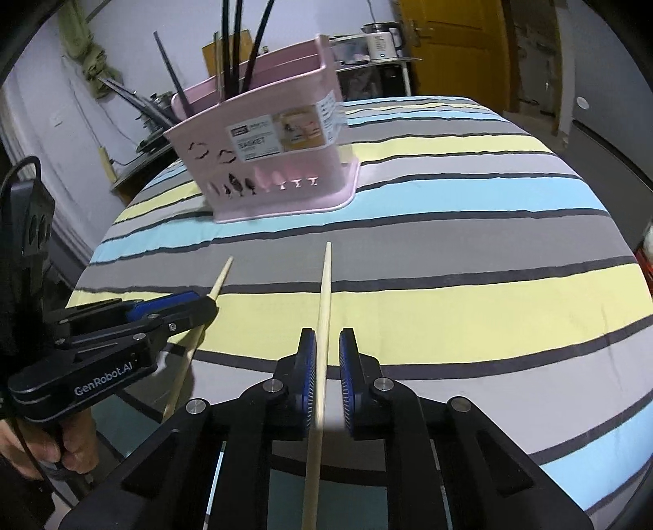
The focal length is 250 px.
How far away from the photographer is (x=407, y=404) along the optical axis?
67 mm

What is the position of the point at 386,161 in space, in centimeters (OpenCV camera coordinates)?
(6.1, -11.0, 22.4)

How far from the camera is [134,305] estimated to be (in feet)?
0.448

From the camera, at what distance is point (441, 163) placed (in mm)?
199

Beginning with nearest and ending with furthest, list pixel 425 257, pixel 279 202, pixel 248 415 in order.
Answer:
pixel 248 415 < pixel 425 257 < pixel 279 202

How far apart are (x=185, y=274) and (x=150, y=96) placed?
171.8 centimetres

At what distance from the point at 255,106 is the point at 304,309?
0.451 ft

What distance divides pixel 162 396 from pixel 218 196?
0.177 m

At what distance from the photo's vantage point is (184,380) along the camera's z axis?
13.2 centimetres

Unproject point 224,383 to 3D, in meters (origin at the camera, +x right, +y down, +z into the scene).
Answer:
(-0.058, 0.063, 0.127)

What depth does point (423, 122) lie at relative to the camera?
10.64 inches

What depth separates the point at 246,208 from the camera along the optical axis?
216 mm

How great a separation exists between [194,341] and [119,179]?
1469mm

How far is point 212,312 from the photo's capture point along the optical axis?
155 mm

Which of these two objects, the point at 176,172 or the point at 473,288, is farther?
the point at 176,172

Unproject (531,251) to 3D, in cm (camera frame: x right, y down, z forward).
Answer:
(13.1, -1.4, 12.0)

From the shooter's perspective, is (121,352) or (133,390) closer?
(121,352)

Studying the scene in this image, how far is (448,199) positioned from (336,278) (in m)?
0.105

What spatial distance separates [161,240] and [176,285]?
10.0 centimetres

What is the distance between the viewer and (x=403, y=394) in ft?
0.237

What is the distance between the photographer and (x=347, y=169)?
7.82 inches

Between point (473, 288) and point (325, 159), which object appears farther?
point (325, 159)

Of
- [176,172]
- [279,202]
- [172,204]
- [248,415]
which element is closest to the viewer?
[248,415]
